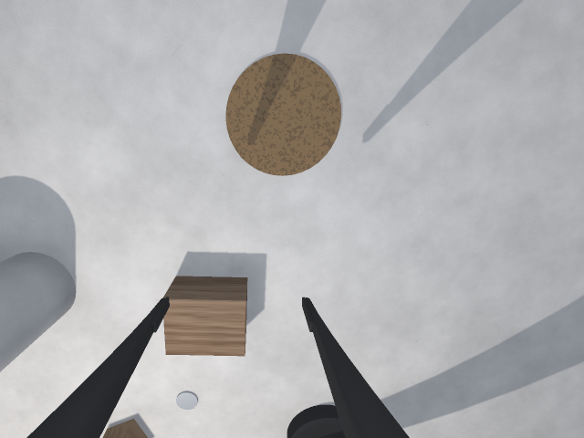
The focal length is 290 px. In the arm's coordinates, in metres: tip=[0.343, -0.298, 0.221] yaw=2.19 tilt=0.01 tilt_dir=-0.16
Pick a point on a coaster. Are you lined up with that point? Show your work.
Coaster: at (283, 114)
Where the gripper would land: (243, 236)
Gap right in the image ≈ 0.037 m
Gap up in the image ≈ 0.115 m
Image right, in the arm's axes = (cos(yaw), sin(yaw)) = (cos(2.19), sin(2.19)) = (-0.580, 0.814)
Image up, in the arm's axes = (-sin(yaw), cos(yaw)) = (-0.814, -0.580)
Move = gap right × image right + gap up × image up = 0.037 × (-0.580, 0.814) + 0.115 × (-0.814, -0.580) = (-0.115, -0.037) m
Goal = tip + move = (0.343, -0.298) + (-0.115, -0.037) = (0.228, -0.335) m
Distance to move = √((-0.115)² + (-0.037)²) = 0.121 m
Lined up (within 0.02 m)? 0.121 ≥ 0.02, so no
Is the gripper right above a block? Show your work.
Block: at (206, 316)
Where the gripper would land: (243, 236)
Gap right in the image ≈ -0.032 m
Gap up in the image ≈ -0.061 m
Image right, in the arm's axes = (cos(yaw), sin(yaw)) = (cos(2.19), sin(2.19)) = (-0.580, 0.814)
Image up, in the arm's axes = (-sin(yaw), cos(yaw)) = (-0.814, -0.580)
Move = gap right × image right + gap up × image up = -0.032 × (-0.580, 0.814) + (-0.061) × (-0.814, -0.580) = (0.068, 0.009) m
Goal = tip + move = (0.343, -0.298) + (0.068, 0.009) = (0.411, -0.289) m
Distance to move = √(0.068² + 0.009²) = 0.069 m
Lined up (within 0.02 m)? 0.069 ≥ 0.02, so no
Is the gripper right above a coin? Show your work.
Coin: at (186, 400)
Where the gripper would land: (243, 236)
Gap right in the image ≈ -0.068 m
Gap up in the image ≈ -0.203 m
Image right, in the arm's axes = (cos(yaw), sin(yaw)) = (cos(2.19), sin(2.19)) = (-0.580, 0.814)
Image up, in the arm's axes = (-sin(yaw), cos(yaw)) = (-0.814, -0.580)
Move = gap right × image right + gap up × image up = -0.068 × (-0.580, 0.814) + (-0.203) × (-0.814, -0.580) = (0.205, 0.062) m
Goal = tip + move = (0.343, -0.298) + (0.205, 0.062) = (0.548, -0.236) m
Distance to move = √(0.205² + 0.062²) = 0.214 m
Lined up (within 0.02 m)? 0.214 ≥ 0.02, so no
